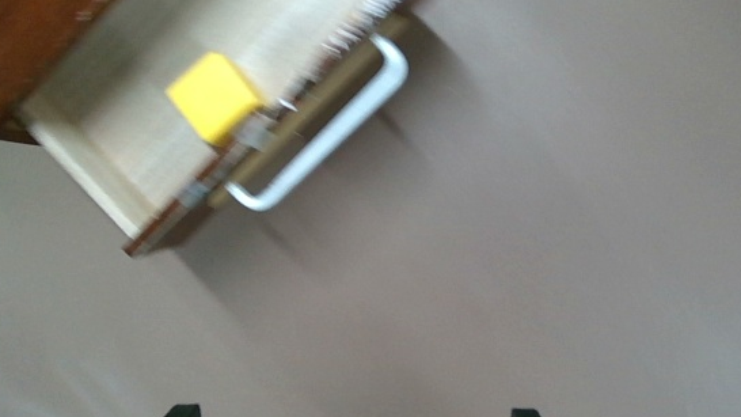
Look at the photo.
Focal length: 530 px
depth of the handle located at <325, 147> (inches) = 15
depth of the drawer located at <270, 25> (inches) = 17
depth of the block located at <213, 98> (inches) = 15
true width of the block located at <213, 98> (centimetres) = 5
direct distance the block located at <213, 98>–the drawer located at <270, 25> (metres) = 0.08
